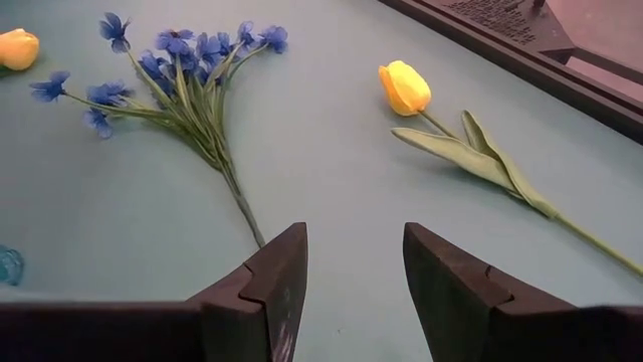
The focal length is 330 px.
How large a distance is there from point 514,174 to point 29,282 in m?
0.355

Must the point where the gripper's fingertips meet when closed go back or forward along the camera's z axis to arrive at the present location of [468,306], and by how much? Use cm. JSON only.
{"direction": "back", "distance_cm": 4.3}

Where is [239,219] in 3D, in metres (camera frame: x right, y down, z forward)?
(-0.065, 0.028, 0.243)

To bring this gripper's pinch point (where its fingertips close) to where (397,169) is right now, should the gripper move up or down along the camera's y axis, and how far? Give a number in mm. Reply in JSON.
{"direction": "up", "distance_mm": 28}

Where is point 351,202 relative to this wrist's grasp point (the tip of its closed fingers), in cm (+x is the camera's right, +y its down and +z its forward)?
(0.8, -0.4, 13.0)

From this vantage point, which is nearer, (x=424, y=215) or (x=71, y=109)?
(x=424, y=215)

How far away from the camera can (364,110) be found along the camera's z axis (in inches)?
11.37

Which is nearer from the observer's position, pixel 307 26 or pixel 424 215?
pixel 424 215

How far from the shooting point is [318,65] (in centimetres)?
33.0

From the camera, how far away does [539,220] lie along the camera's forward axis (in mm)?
213

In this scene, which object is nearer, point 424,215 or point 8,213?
point 424,215

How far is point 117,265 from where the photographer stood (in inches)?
9.16

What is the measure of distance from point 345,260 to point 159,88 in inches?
9.15

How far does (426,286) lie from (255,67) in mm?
310

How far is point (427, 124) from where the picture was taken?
0.890 ft

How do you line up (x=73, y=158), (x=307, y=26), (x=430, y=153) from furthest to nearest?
1. (x=307, y=26)
2. (x=73, y=158)
3. (x=430, y=153)

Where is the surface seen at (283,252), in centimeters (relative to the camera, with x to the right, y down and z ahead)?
(-1.0, 1.8, 8.1)

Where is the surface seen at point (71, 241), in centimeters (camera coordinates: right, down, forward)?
(-19.6, 4.6, 24.8)

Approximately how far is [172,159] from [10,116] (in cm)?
21.1

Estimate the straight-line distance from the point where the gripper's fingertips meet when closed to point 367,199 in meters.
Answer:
0.132

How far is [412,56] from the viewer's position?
0.319 m

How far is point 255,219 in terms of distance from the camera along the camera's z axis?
0.791ft

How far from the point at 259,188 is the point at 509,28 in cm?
78.8

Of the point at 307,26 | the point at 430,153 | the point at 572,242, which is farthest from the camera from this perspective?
the point at 307,26

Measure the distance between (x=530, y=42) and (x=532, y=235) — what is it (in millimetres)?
705

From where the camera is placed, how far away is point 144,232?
0.246 metres

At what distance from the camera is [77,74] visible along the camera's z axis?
1.197 feet
